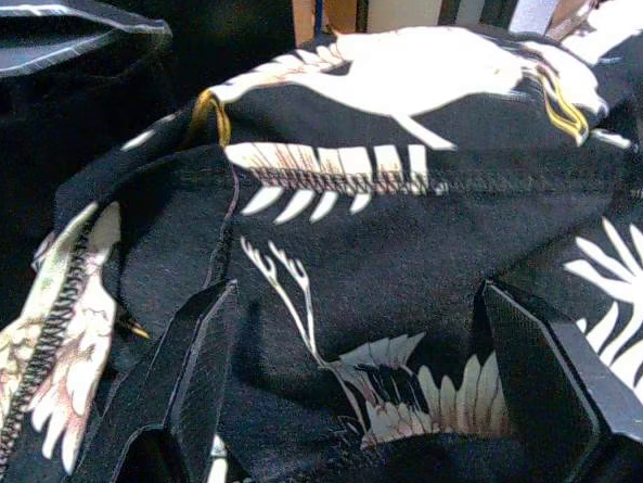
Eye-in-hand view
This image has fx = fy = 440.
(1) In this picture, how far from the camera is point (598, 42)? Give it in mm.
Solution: It's 1130 mm away.
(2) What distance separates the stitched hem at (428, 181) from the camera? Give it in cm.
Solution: 11.3 cm.
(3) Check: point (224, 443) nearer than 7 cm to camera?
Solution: No.
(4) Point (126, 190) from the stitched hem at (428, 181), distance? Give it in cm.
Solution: I get 8.6 cm.
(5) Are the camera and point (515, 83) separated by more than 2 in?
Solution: Yes.
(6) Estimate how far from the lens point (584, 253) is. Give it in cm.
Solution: The depth is 11.0 cm.
